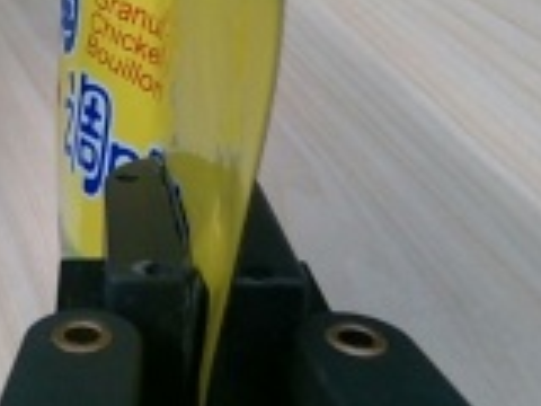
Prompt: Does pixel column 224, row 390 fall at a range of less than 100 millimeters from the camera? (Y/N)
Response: Y.

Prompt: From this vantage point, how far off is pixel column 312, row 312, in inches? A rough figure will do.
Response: 3 inches.

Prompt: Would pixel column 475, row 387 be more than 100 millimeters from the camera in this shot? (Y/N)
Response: Y.

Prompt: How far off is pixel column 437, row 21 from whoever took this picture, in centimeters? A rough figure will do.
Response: 32 centimeters.

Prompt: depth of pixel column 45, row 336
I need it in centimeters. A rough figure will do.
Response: 7 centimeters.

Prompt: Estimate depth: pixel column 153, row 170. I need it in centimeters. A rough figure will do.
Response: 11 centimeters.

